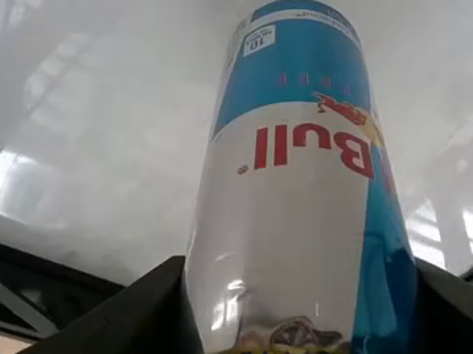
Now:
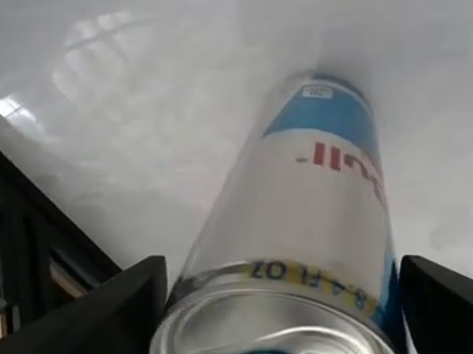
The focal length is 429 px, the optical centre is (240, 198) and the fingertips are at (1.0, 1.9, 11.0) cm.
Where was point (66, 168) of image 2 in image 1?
[79, 241]
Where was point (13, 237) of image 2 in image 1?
[63, 316]
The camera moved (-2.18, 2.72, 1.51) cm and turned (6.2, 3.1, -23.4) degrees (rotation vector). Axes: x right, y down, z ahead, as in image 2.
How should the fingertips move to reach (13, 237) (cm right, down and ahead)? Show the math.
Match in image 1: (63, 316)
Lens distortion: small
With the camera's turn undone = (63, 316) rotated by (-6.2, -3.1, 23.4) degrees = (-14, 280)
Disparity in y = 280 - 237 = 43 px
Pixels from centre = 280 - 198 = 82 px
Depth = (focal length * move down - pixels from centre * move ahead) / disparity = (429 * 2.72 - 82 * 1.51) / 43 = (1166.88 - 123.82) / 43 = 1043.06 / 43 = 24.3 cm
Right of the camera = (x - centre x) * depth / focal length = (13 - 240) * 24.3 / 429 = -12.9 cm
Down from the camera = (y - centre y) * depth / focal length = (237 - 198) * 24.3 / 429 = 2.2 cm
From the fingertips = (right, down, depth) - fingertips = (-12.9, 2.2, 24.3) - (1.0, 1.9, 11.0) = (-13.9, 0.3, 13.3) cm
Between the fingers? no
